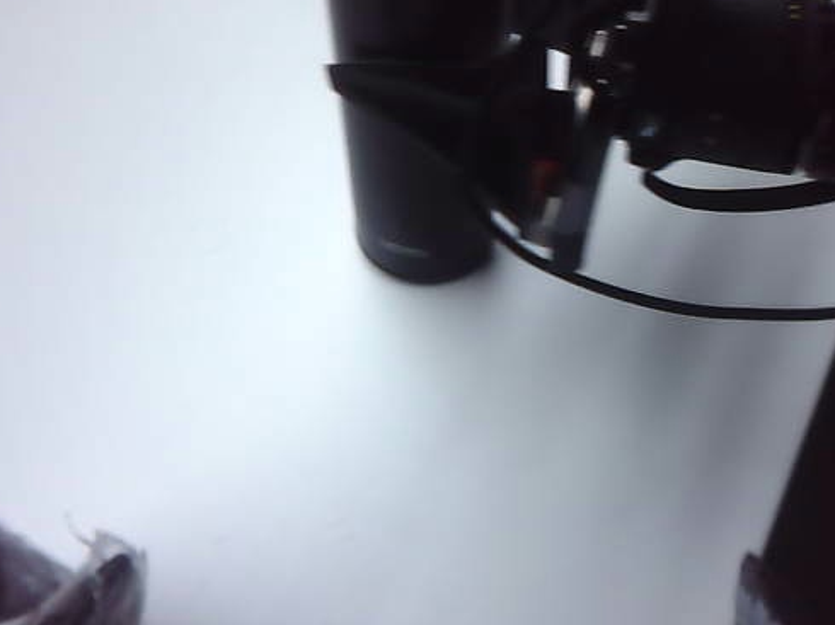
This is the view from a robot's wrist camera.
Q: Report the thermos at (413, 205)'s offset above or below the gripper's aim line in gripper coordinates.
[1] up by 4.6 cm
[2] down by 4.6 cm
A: 2
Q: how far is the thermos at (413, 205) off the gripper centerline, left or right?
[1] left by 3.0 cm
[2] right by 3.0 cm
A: 1
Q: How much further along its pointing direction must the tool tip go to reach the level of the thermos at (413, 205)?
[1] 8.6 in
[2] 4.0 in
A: 1
